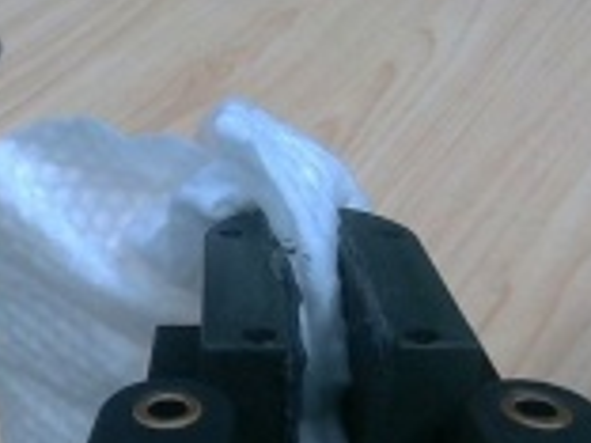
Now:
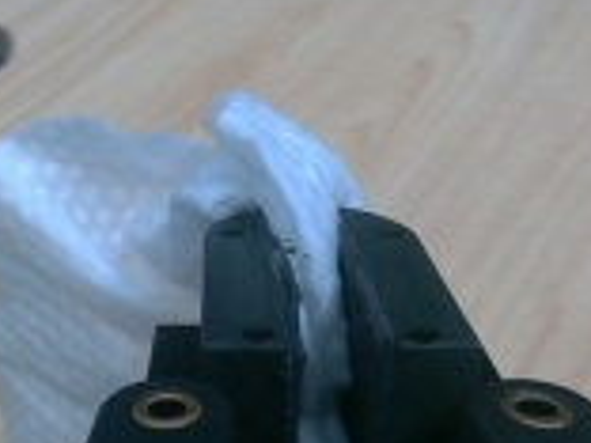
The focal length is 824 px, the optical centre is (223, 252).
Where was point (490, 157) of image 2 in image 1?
[449, 150]
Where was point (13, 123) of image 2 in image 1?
[0, 118]
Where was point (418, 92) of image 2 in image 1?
[383, 91]
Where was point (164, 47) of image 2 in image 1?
[145, 50]
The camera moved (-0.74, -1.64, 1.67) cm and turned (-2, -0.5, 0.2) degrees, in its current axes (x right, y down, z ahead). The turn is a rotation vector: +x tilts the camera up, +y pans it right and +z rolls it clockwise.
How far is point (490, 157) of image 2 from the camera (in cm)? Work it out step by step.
Match in image 1: (449, 150)
Lens distortion: small
Corrected for the turn = (449, 150) rotated by (2, 0.5, -0.2) degrees = (457, 120)
Disparity in y = 120 - 157 = -37 px
Pixels from centre = 120 - 252 = -132 px
Depth = (focal length * move down - pixels from centre * move ahead) / disparity = (824 * (-1.64) - (-132) * 1.67) / (-37) = (-1351.36 - (-220.44)) / (-37) = -1130.92 / (-37) = 30.6 cm
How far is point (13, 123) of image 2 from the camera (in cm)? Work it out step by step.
Match in image 1: (0, 118)
Lens distortion: small
Corrected for the turn = (0, 118) rotated by (2, 0.5, -0.2) degrees = (6, 89)
Disparity in y = 89 - 123 = -34 px
Pixels from centre = 89 - 252 = -163 px
Depth = (focal length * move down - pixels from centre * move ahead) / disparity = (824 * (-1.64) - (-163) * 1.67) / (-34) = (-1351.36 - (-272.21)) / (-34) = -1079.15 / (-34) = 31.7 cm
